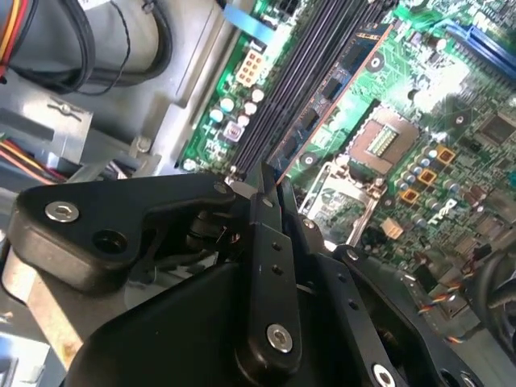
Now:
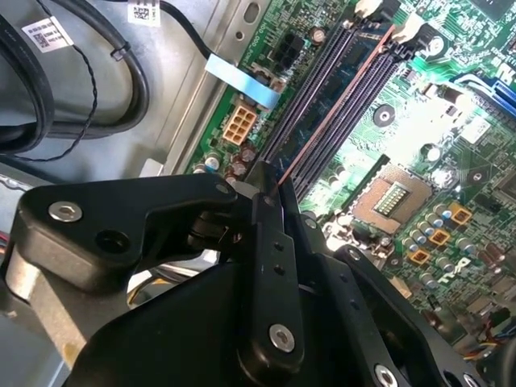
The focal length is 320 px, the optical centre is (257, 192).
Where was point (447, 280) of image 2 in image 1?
[436, 221]
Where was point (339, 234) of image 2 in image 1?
[337, 173]
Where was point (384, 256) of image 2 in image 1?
[378, 196]
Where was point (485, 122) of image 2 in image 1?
[465, 68]
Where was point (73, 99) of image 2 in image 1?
[108, 51]
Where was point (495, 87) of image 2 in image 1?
[470, 32]
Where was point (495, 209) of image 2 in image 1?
[475, 149]
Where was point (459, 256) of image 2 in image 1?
[447, 198]
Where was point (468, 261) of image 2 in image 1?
[454, 203]
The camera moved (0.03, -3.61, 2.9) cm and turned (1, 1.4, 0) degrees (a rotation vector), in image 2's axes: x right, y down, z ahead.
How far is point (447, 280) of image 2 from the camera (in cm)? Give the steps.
Match in image 1: (436, 221)
Lens distortion: small
Corrected for the turn = (436, 221) rotated by (-1, -1.4, 0) degrees = (426, 226)
Shift in y = 226 - 280 = -54 px
Pixels from centre = 226 - 192 = 34 px
Depth = (focal length · move down - pixels from centre · move ahead) / shift = (320 · (-3.61) - 34 · 2.9) / (-54) = (-1155.2 - 98.6) / (-54) = -1253.8 / (-54) = 23.2 cm
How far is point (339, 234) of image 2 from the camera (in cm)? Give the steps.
Match in image 1: (337, 173)
Lens distortion: small
Corrected for the turn = (337, 173) rotated by (-1, -1.4, 0) degrees = (329, 179)
Shift in y = 179 - 234 = -55 px
Pixels from centre = 179 - 192 = -13 px
Depth = (focal length · move down - pixels from centre · move ahead) / shift = (320 · (-3.61) - (-13) · 2.9) / (-55) = (-1155.2 - (-37.7)) / (-55) = -1117.5 / (-55) = 20.3 cm
